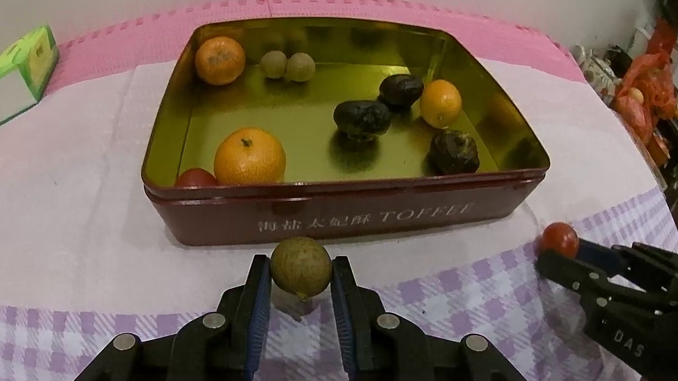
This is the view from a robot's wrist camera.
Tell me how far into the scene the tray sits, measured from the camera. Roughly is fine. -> Relative to the camera, the tray sits at a depth of 13 cm.
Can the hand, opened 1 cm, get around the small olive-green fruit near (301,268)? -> No
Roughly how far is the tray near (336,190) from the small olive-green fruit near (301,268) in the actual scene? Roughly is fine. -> A string stretched from the tray near (336,190) to the small olive-green fruit near (301,268) would measure 4 cm.
